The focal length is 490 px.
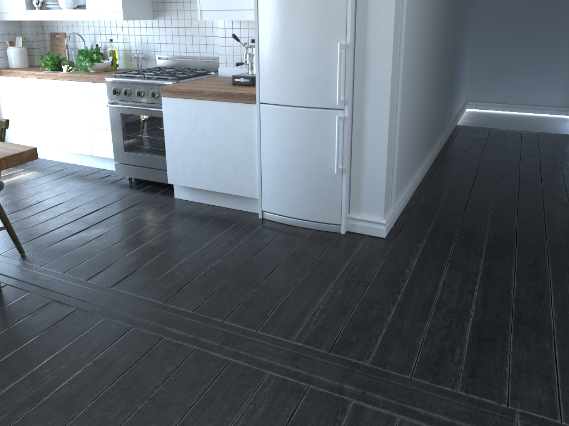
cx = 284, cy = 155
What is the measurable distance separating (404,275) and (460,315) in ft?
1.35

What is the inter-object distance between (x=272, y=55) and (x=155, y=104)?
4.00ft

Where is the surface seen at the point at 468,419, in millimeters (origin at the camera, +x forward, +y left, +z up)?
(1707, -641, -926)

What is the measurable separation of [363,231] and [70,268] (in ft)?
5.79

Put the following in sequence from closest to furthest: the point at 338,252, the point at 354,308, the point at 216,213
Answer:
the point at 354,308 → the point at 338,252 → the point at 216,213

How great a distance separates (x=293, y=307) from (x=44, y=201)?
93.5 inches

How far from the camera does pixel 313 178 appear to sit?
10.3 feet

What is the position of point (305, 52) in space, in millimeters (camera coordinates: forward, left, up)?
(2932, -128, 611)

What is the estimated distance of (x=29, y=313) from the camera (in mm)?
2342

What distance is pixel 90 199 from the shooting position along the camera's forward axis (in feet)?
12.4

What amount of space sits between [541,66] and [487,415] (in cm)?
613

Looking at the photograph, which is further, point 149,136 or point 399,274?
point 149,136

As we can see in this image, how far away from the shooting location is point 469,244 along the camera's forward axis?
3015 millimetres

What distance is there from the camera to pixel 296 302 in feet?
7.93

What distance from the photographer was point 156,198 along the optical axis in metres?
3.81

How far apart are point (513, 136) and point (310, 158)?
11.7 feet

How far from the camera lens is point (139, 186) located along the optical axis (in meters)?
4.07

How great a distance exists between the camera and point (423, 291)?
8.22 feet

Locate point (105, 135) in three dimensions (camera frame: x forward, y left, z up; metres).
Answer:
(4.33, 1.59, 0.17)

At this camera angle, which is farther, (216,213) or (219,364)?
(216,213)

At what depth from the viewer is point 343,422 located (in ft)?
5.59

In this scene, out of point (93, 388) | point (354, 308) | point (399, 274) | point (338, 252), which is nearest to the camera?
point (93, 388)
